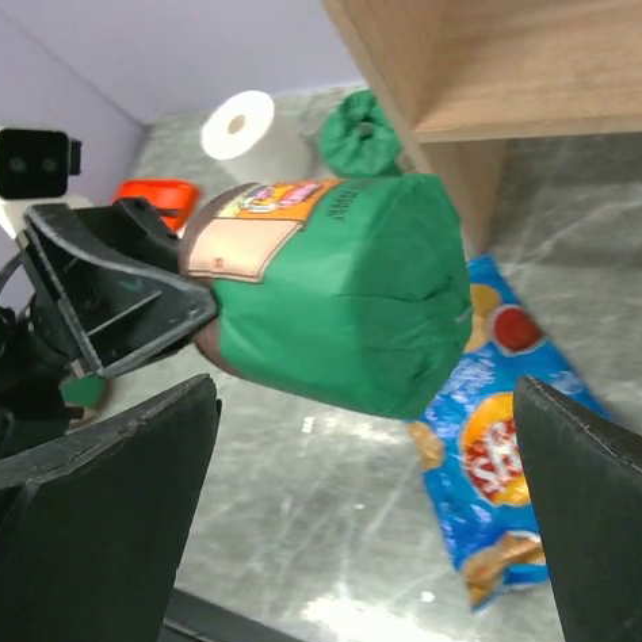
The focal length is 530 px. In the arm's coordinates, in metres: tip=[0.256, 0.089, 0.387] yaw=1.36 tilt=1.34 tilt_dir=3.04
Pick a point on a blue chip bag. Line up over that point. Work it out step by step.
Blue chip bag: pixel (463, 434)
Spot straight below the gripper: (569, 513)
Gap right in the picture ≈ -0.078 m
Gap up in the picture ≈ 0.069 m
Picture right, in the arm's axes = (cos(yaw), sin(yaw)) = (cos(1.36), sin(1.36)) = (0.209, 0.978)
Picture up, in the arm's axes = (-sin(yaw), cos(yaw)) = (-0.978, 0.209)
Move = gap right · picture right + gap up · picture up = -0.078 · (0.209, 0.978) + 0.069 · (-0.978, 0.209) = (-0.084, -0.062) m
Target = tip + move = (0.256, 0.089) + (-0.084, -0.062) = (0.172, 0.027) m
Distance to move = √((-0.084)² + (-0.062)²) = 0.104 m
Lined up before moving (within 0.02 m)? 0.104 ≥ 0.02, so no
